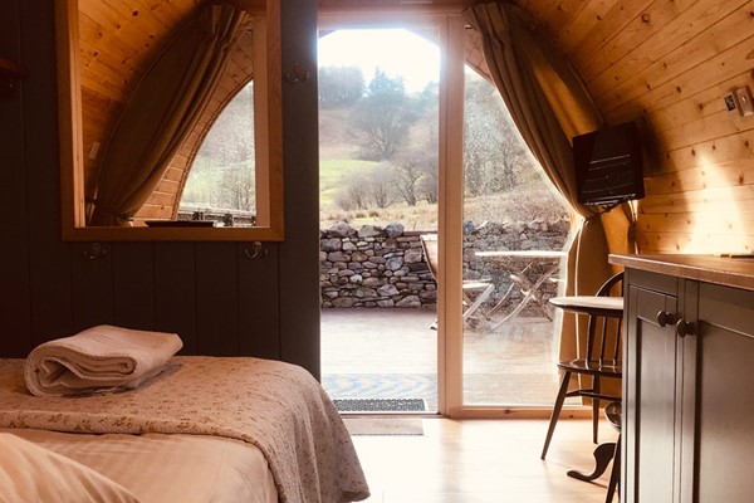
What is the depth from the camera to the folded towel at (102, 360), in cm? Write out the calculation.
Edge pixels: (23, 366), (181, 349)
Actual size across the view ≈ 37.7 cm
Apparent size = √((181 - 23)² + (366 - 349)²) = 159 px
Focal length ≈ 610 px
Depth = focal length × actual size / apparent size = 610 × 37.7 / 159 = 144.6 cm
